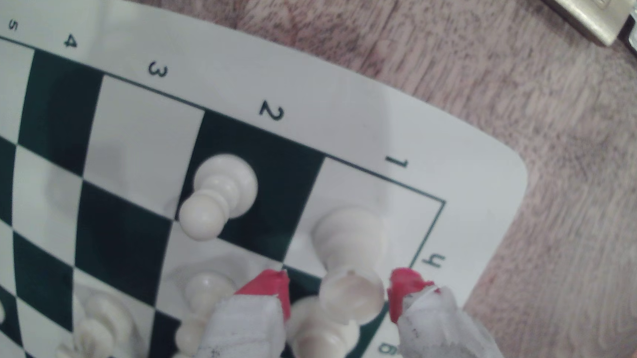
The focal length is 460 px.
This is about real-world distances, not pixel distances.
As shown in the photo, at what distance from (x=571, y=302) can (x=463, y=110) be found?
0.084 meters

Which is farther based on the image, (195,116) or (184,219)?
(195,116)

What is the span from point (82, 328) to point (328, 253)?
93 millimetres

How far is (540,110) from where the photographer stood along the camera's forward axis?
0.121 m

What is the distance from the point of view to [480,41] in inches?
4.59

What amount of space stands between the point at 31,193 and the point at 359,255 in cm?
12.3

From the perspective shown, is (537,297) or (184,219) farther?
(537,297)

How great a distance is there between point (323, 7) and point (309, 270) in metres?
0.078

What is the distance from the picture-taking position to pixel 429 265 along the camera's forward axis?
0.136 metres

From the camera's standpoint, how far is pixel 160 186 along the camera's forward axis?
134 mm

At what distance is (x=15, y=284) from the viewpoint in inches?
5.97

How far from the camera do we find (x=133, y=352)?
0.155m

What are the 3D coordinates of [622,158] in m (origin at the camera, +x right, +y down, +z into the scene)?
(0.102, -0.008, 0.123)

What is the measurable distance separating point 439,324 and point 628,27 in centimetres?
11.1

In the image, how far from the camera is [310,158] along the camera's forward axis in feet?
0.422

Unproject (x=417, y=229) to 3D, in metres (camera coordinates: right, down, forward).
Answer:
(0.029, 0.015, 0.133)

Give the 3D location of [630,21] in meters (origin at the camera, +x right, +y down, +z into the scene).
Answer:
(0.098, -0.052, 0.104)

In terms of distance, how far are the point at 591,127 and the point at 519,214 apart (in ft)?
0.124

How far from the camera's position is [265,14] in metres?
0.119

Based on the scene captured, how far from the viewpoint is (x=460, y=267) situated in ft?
0.446

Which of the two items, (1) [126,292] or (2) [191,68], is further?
(1) [126,292]
